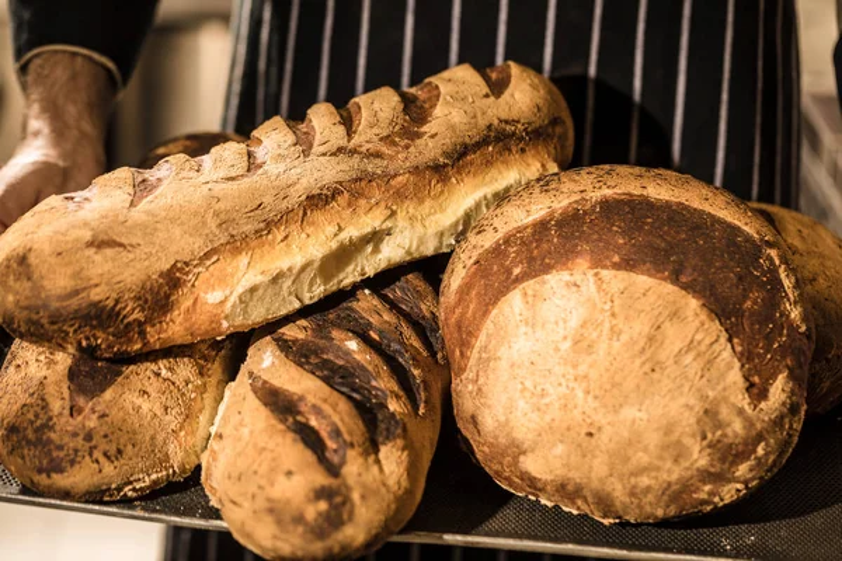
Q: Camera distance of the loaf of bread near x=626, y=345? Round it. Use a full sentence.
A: The distance between the lens and the loaf of bread near x=626, y=345 is 64 cm.
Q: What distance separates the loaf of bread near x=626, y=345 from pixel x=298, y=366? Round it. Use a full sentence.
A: The estimated distance from pixel x=298, y=366 to the loaf of bread near x=626, y=345 is 20 cm.
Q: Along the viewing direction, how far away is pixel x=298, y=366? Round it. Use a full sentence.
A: Pixel x=298, y=366 appears at a camera distance of 69 cm.
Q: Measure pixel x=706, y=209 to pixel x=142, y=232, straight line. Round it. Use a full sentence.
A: The Euclidean distance from pixel x=706, y=209 to pixel x=142, y=232 measures 34 cm.
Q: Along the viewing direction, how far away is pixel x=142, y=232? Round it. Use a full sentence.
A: Measured from the camera, pixel x=142, y=232 is 69 cm away.
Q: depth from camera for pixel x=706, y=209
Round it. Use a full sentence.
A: The depth of pixel x=706, y=209 is 68 cm.
